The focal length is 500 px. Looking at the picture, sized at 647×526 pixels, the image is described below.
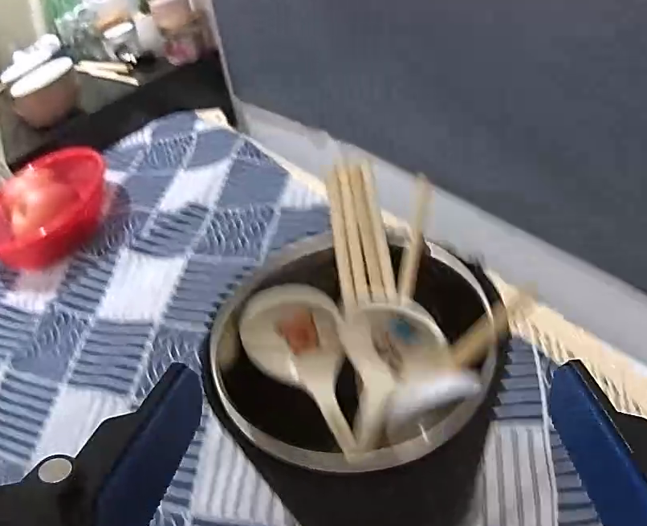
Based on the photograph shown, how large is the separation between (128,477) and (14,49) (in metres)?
1.25

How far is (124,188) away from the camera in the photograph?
55.9 cm

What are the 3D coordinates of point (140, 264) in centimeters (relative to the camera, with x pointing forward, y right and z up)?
(45.9, -17.9, -0.3)

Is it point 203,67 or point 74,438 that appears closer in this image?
point 74,438

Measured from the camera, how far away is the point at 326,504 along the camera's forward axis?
155 mm

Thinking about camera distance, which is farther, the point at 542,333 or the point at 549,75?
the point at 542,333

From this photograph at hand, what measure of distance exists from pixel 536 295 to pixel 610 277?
63 mm

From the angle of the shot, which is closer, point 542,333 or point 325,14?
point 542,333

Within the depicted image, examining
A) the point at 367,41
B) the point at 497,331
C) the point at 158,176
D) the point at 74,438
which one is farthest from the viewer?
the point at 158,176

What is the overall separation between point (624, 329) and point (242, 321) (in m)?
0.29

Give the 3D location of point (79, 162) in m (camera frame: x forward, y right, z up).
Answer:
(0.533, -0.294, 0.115)

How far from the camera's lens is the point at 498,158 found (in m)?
0.38

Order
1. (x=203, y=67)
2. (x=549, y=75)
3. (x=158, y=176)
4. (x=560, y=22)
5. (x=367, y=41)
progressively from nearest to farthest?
(x=560, y=22), (x=549, y=75), (x=367, y=41), (x=158, y=176), (x=203, y=67)

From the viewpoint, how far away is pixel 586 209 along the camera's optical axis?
12.94 inches

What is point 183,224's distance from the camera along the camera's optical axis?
49.1 cm

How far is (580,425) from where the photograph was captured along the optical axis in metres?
0.09

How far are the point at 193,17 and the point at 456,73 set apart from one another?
0.46 metres

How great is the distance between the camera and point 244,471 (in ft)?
0.98

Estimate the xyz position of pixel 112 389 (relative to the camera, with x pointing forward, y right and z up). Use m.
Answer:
(0.360, -0.169, -0.101)

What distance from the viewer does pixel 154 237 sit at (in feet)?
1.59

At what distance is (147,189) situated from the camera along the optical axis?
21.60 inches

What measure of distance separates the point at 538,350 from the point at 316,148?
0.37 metres

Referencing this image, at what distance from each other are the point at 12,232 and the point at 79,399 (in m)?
0.22
